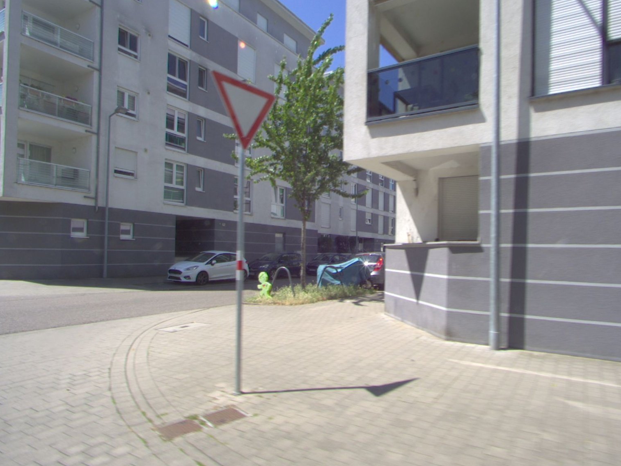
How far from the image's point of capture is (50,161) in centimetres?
2064

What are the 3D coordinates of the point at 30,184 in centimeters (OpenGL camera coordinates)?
(-1103, 184, -1694)

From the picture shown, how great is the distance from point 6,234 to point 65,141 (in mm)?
5379

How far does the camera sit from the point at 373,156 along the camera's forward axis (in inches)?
285

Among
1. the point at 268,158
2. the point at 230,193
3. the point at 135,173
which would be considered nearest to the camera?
the point at 268,158

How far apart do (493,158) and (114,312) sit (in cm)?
880

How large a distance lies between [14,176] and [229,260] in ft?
28.9

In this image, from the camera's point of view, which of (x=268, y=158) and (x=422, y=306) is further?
(x=268, y=158)

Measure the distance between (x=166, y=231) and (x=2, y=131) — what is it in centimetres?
777

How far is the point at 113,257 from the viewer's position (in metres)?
19.6

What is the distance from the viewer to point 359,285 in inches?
582

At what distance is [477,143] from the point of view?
618cm

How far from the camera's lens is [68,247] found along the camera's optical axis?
18.0 m

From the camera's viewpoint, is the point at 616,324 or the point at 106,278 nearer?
the point at 616,324

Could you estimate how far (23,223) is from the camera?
17643 mm

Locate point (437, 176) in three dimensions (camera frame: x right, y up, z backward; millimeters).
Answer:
(2930, 1250, -9088)

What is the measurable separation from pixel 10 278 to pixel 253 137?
17.1 m

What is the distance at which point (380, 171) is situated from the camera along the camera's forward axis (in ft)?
27.8

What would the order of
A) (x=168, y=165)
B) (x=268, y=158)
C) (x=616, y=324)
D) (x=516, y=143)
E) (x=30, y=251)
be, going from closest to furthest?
(x=616, y=324), (x=516, y=143), (x=268, y=158), (x=30, y=251), (x=168, y=165)

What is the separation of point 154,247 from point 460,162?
17247 millimetres

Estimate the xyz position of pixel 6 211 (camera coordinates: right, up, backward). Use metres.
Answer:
(-12.40, 0.84, -17.56)

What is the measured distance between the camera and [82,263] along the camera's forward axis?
18.5 meters

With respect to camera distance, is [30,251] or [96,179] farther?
[96,179]
